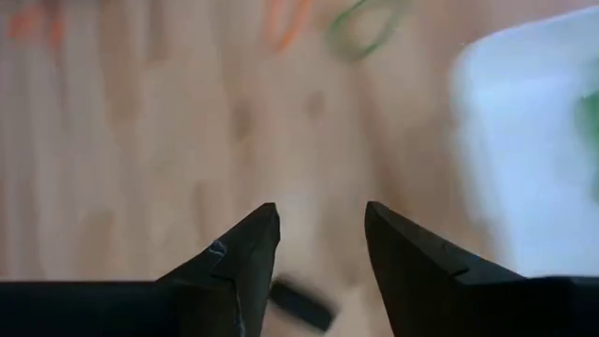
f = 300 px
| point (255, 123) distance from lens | 10.7 in |
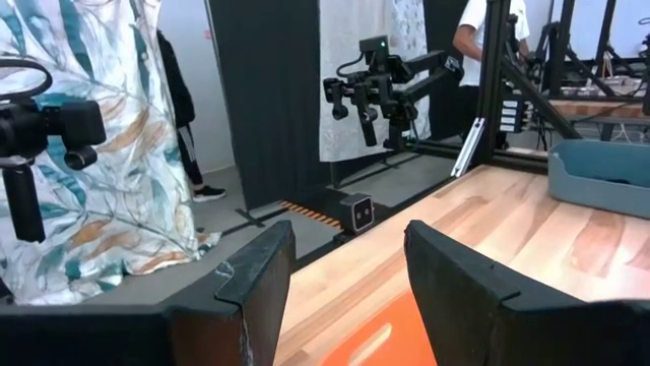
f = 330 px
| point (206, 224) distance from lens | 96.5 in |
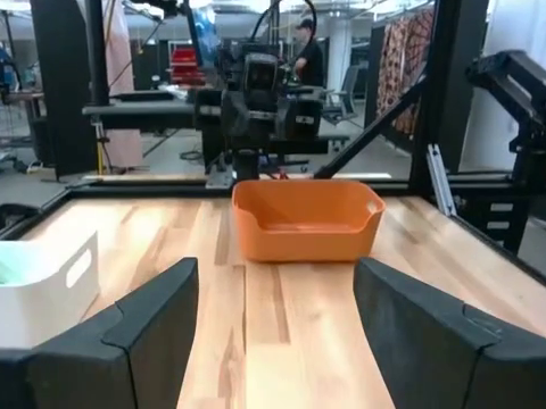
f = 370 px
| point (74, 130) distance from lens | 131.7 in |
